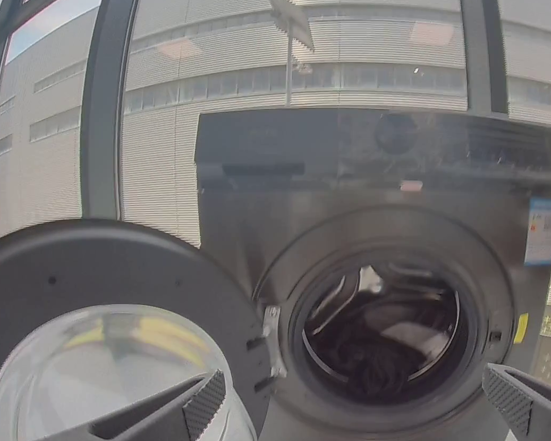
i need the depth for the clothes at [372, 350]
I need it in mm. That's 488 mm.
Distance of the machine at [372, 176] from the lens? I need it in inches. Roughly 14.5 in.
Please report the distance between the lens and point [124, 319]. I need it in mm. Around 270 mm.
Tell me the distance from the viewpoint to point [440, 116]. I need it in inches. Estimated at 13.4 in.
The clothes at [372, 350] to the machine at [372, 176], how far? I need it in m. That's roughly 0.349 m.
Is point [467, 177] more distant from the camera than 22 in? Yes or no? No
